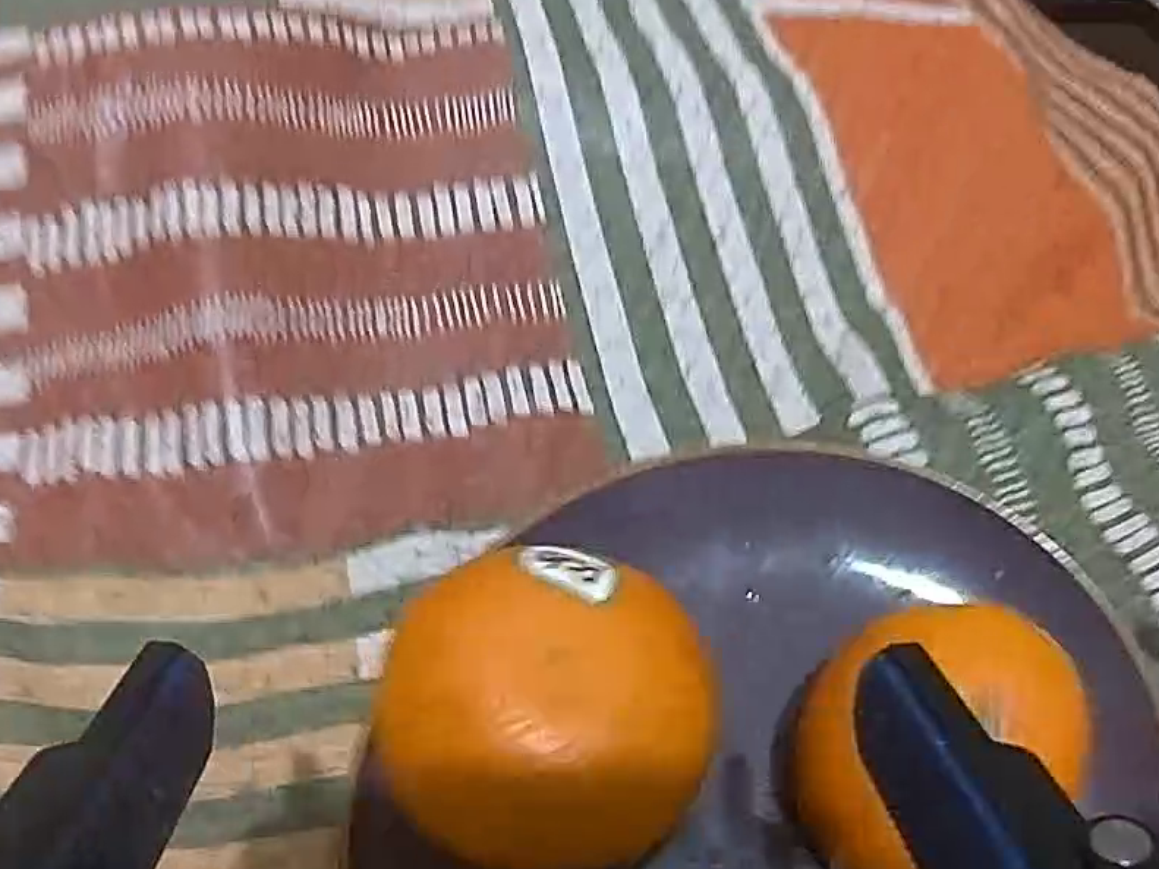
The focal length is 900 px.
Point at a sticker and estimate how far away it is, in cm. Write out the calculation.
Position in the image: (572, 572)
Endpoints: (520, 551), (614, 588)
Size in the image = sqrt((614 - 520)^2 + (588 - 551)^2) = 101 px
Physical size ≈ 2.0 cm
Distance = focal length * physical size / size in the image = 900 * 2.0 / 101 = 17.8 cm
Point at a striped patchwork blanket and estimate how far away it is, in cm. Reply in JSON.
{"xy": [261, 207], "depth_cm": 26.0}
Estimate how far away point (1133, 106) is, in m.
0.360
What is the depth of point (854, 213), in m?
0.294
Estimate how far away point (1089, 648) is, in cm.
18.7
